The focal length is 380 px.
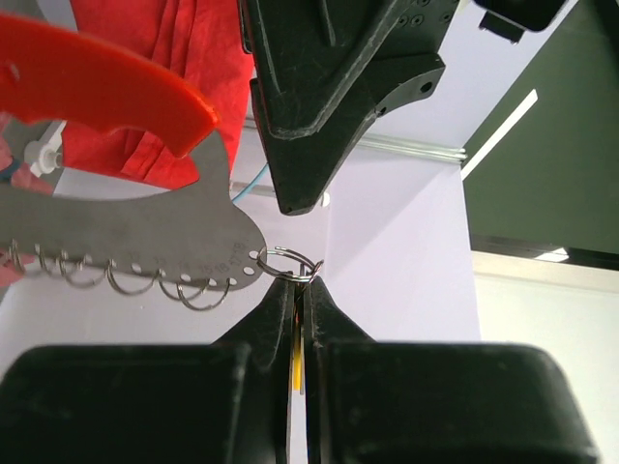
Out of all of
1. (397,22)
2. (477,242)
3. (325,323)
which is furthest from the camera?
(477,242)

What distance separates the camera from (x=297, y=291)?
122 mm

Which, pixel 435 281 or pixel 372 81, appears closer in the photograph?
pixel 372 81

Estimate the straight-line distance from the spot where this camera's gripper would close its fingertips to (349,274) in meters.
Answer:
0.68

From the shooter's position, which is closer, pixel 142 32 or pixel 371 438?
pixel 371 438

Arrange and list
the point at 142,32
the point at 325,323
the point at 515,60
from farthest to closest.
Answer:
1. the point at 515,60
2. the point at 142,32
3. the point at 325,323

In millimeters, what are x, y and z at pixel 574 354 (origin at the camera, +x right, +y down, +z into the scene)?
(650, 284, 904)

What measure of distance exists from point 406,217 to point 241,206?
1.280 ft

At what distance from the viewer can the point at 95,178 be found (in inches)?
32.76

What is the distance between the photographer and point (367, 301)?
799 millimetres

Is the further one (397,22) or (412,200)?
(412,200)

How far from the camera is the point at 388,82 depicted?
7.16 inches

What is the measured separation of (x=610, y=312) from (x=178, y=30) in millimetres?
1170

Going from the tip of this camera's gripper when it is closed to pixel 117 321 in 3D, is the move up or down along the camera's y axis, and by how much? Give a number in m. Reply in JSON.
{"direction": "down", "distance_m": 0.141}

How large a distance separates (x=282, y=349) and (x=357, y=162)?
3.005 feet

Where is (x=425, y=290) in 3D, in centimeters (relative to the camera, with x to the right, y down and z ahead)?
(26.5, 11.9, 83.1)

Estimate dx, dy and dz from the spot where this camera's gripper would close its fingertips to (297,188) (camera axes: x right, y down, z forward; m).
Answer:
(-0.001, -0.037, 0.004)

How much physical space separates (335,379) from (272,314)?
0.07 metres

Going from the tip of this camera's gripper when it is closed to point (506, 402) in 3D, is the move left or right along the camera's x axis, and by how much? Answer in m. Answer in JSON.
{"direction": "right", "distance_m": 0.019}

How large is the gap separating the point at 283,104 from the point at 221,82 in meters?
0.50

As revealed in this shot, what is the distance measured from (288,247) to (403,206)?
307 mm

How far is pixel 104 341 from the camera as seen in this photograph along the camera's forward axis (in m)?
0.69

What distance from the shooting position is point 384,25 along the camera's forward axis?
0.12 metres

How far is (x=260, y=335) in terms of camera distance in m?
0.09

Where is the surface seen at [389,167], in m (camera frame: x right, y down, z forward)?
(0.216, -0.175, 0.967)

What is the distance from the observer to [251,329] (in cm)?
8.9

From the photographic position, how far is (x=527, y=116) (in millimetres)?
1739
